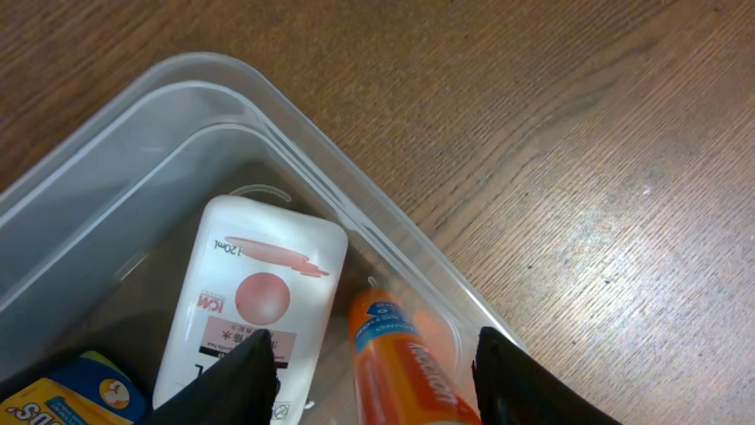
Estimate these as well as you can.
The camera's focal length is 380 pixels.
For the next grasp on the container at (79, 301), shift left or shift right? From what I can see, left.
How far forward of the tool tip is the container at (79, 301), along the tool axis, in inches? 2.4 in along the approach axis.
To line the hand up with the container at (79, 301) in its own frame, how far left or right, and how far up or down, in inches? The gripper should go 5.1 in left and 1.4 in down.
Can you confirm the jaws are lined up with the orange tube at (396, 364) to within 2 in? Yes
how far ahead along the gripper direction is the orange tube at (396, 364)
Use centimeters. 0.8 cm forward.
